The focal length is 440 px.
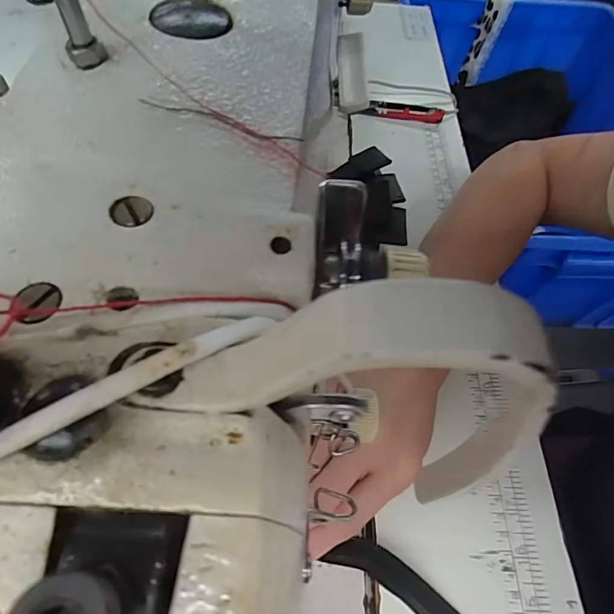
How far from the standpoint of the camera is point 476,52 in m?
0.80

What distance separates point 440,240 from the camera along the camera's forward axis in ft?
1.04

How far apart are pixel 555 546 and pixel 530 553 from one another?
0.02 meters

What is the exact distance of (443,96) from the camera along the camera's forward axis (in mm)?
475

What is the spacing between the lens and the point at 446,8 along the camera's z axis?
74.0cm

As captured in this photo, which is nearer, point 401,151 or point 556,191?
point 556,191

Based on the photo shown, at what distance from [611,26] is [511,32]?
16.0cm

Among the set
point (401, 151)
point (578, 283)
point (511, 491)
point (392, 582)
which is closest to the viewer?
point (392, 582)

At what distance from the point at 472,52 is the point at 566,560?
0.83 metres

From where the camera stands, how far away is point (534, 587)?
245 mm

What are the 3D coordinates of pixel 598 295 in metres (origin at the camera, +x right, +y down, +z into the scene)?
(0.361, -0.015, 0.542)

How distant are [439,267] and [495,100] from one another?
26.71 inches

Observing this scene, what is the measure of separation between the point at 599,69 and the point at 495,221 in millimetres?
696

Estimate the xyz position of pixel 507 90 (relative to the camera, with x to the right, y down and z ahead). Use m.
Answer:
(0.374, -0.405, 0.818)

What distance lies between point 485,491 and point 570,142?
0.25m

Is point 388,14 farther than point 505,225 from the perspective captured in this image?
Yes

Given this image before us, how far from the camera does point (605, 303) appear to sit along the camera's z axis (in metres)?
0.57

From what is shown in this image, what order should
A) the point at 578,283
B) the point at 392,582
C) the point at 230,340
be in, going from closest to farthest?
the point at 230,340, the point at 392,582, the point at 578,283

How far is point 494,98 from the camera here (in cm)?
82.0

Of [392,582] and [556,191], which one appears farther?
[556,191]

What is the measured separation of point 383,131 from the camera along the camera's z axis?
0.43m

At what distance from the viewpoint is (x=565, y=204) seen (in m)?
0.32

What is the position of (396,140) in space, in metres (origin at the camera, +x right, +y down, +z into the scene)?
(0.088, -0.164, 0.432)
